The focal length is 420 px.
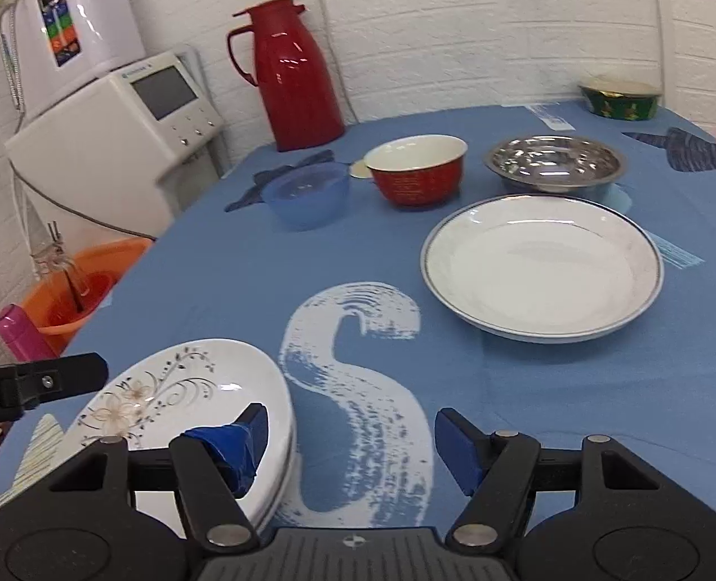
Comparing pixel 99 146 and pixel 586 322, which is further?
pixel 99 146

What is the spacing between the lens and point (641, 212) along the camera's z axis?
0.34 meters

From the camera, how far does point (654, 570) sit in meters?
0.04

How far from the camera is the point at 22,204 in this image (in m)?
0.79

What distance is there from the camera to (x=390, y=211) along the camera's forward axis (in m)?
0.44

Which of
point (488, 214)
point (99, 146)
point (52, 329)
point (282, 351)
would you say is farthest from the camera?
point (99, 146)

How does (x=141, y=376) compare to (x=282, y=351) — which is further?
(x=282, y=351)

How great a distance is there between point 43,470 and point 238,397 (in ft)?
0.66

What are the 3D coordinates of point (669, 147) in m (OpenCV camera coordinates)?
(0.448, -0.214, 0.457)

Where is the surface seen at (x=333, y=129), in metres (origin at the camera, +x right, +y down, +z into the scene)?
(-0.045, -0.304, 0.749)

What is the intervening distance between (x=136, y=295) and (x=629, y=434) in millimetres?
484

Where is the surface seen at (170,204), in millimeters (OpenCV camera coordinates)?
(-366, -171, 754)

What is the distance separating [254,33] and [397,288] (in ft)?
2.02

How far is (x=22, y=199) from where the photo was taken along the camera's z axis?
2.586 feet

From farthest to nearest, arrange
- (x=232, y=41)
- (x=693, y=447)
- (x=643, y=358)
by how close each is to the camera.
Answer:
(x=232, y=41), (x=643, y=358), (x=693, y=447)

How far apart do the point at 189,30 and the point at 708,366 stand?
1004mm

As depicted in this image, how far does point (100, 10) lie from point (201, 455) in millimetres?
860

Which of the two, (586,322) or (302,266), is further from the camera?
(302,266)

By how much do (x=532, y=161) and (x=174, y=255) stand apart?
0.44 meters

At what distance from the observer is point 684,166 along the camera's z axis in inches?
15.77

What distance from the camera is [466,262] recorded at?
1.050 ft

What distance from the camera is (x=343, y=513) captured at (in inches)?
7.55

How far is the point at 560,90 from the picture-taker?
701 mm
